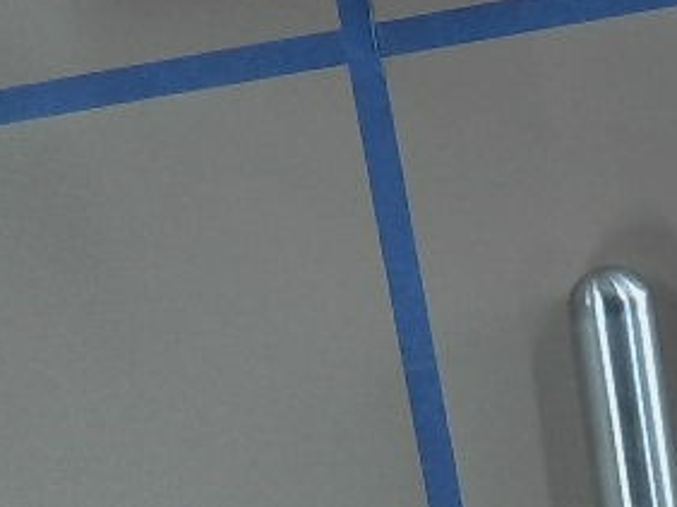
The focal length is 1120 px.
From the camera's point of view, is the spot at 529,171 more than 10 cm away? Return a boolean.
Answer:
true
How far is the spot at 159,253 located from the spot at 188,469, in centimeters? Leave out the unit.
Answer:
6.3
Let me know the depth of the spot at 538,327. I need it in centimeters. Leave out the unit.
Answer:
31.3
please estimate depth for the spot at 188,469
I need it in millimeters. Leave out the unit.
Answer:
334
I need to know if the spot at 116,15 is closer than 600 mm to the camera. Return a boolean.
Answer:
true
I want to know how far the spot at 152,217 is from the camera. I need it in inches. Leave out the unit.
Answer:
13.0
